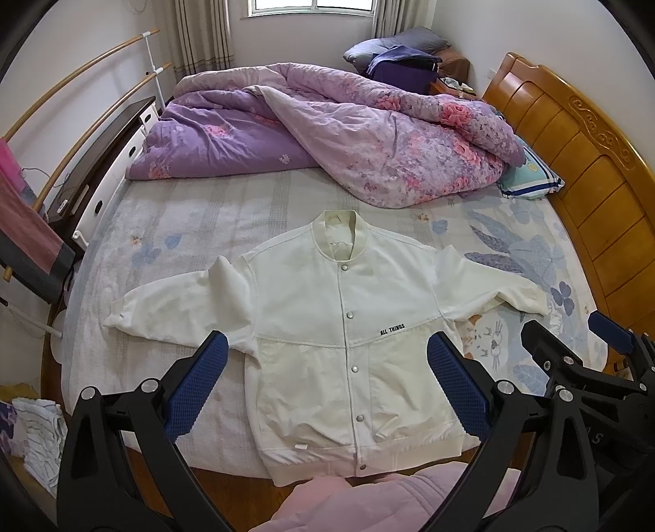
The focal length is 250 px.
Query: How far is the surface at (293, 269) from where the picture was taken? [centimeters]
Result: Approximately 60.4 cm.
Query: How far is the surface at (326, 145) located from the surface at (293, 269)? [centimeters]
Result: Approximately 40.1 cm.
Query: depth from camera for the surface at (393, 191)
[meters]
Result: Depth: 0.712 m.
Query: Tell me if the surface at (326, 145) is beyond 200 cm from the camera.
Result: No
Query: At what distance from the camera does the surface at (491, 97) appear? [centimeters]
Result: I'd say 109.3 cm.
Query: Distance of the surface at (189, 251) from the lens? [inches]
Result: Its depth is about 24.3 in.
